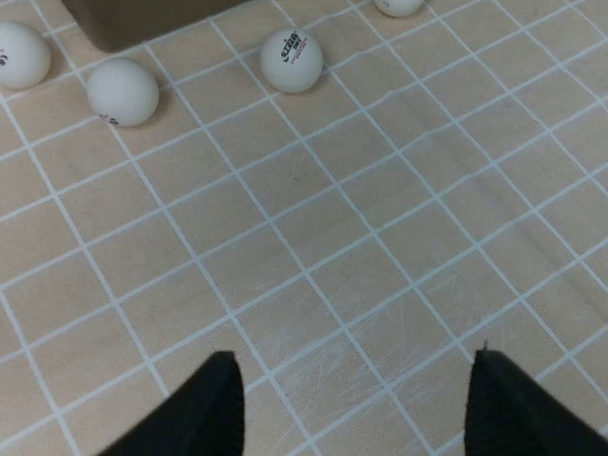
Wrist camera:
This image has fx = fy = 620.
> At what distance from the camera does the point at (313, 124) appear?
About 404mm from the camera.
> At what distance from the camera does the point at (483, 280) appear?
About 357mm from the camera.
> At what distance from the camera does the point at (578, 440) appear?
About 81mm from the camera.
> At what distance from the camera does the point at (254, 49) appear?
About 431mm from the camera.
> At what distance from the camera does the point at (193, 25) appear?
About 436mm from the camera.
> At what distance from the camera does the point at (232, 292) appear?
About 346mm from the camera.
